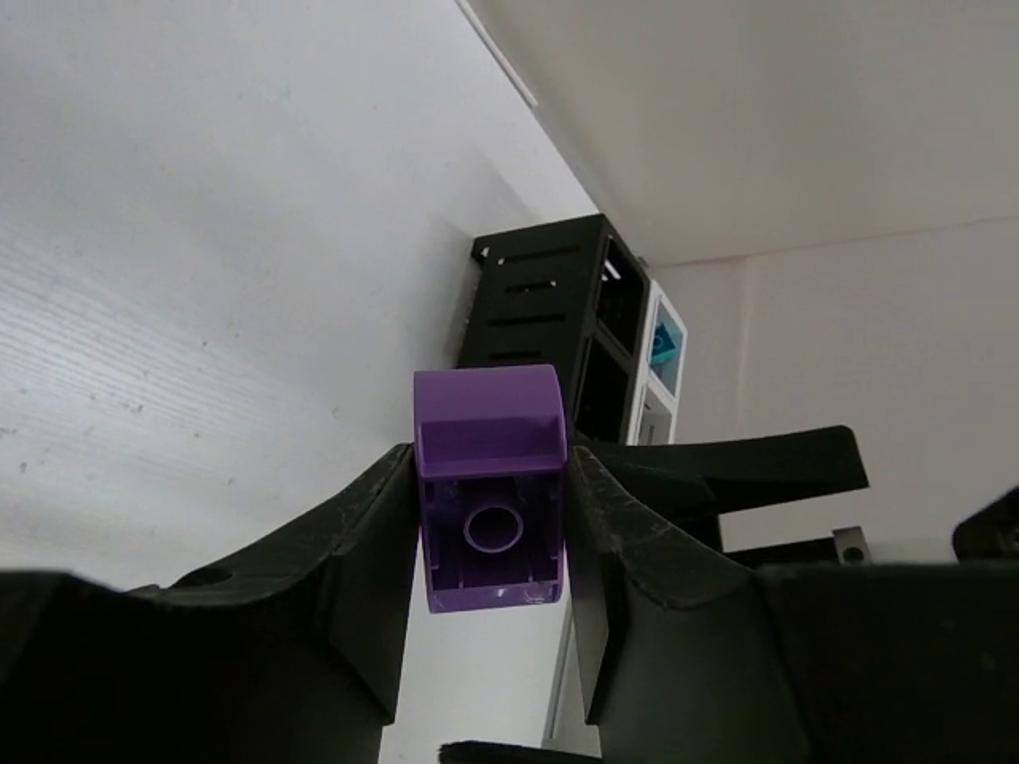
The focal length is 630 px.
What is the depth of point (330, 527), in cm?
9.4
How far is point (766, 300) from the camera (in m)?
0.823
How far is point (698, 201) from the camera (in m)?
0.787
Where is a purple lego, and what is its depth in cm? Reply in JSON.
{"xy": [489, 425], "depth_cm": 13.2}
